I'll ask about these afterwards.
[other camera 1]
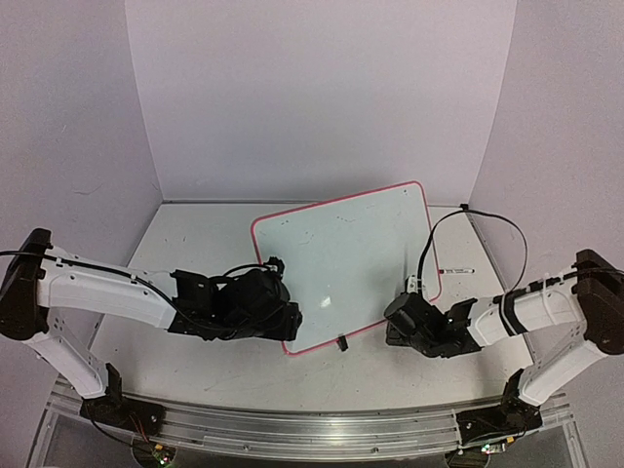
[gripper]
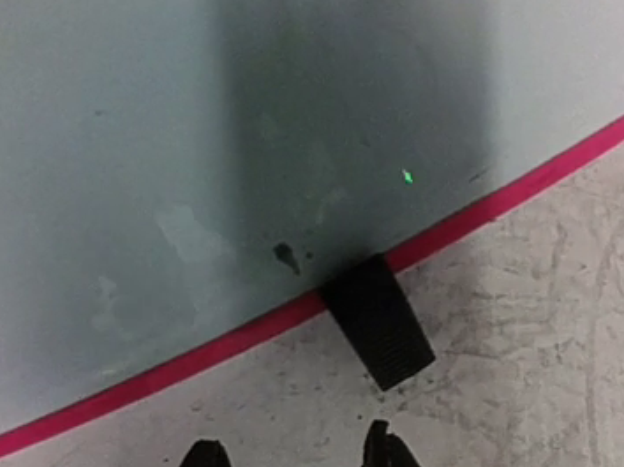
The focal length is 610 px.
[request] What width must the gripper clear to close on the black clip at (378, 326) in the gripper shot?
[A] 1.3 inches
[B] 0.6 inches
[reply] [B] 0.6 inches
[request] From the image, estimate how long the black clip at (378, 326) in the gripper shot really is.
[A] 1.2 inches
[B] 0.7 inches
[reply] [A] 1.2 inches
